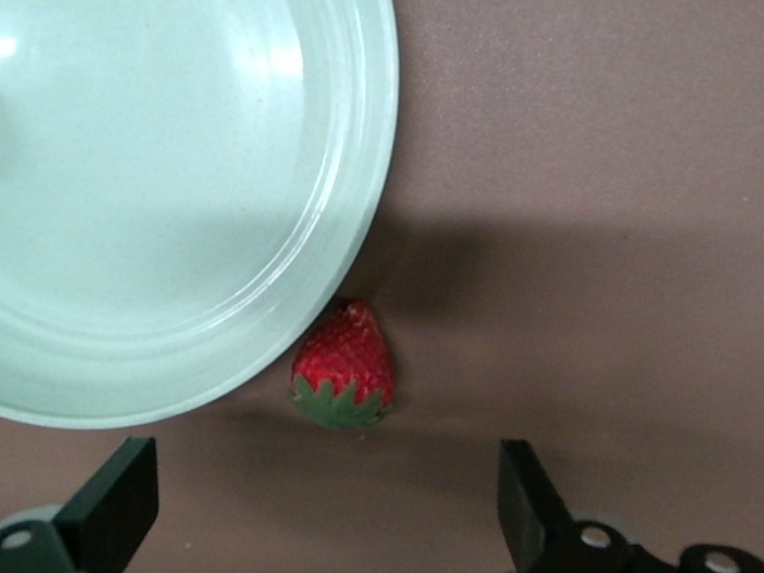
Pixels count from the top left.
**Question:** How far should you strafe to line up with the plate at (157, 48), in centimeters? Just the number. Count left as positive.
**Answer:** +5.2

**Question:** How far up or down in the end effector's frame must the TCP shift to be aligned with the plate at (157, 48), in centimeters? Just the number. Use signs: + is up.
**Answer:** +11.7

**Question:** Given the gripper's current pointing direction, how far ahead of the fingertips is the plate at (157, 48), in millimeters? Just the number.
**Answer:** 19

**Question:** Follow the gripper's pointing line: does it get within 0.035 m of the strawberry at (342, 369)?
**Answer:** yes

